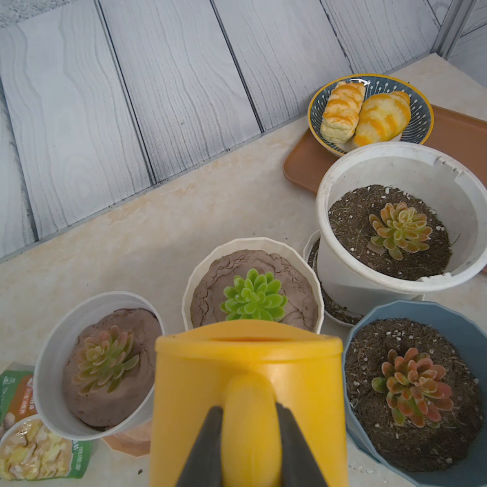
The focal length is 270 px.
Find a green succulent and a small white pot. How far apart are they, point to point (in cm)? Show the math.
Green succulent: pixel (255, 301), depth ≈ 26.1 cm
Small white pot: pixel (410, 167), depth ≈ 31.2 cm
Gap across the image ≈ 22.5 cm
Depth gap = 31.2 − 26.1 = 5.1 cm
Total distance = √(gap across the image² + depth gap²) = √(22.5² + 5.1²) = 23.1 cm
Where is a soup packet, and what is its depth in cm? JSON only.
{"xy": [26, 454], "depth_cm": 33.0}
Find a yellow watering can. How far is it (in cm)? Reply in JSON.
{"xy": [249, 429], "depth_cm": 6.3}
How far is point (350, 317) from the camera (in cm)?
35.9
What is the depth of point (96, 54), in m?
0.350
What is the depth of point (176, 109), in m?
0.438
